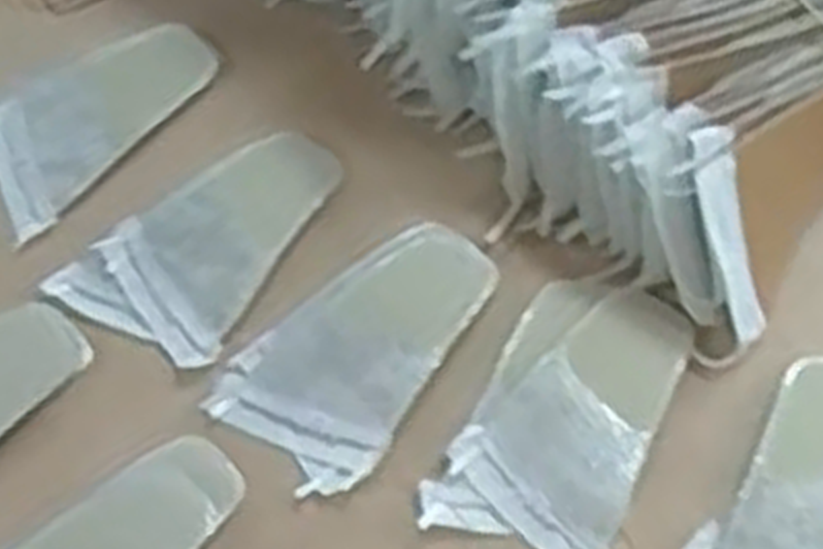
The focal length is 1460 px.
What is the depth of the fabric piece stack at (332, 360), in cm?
49.6
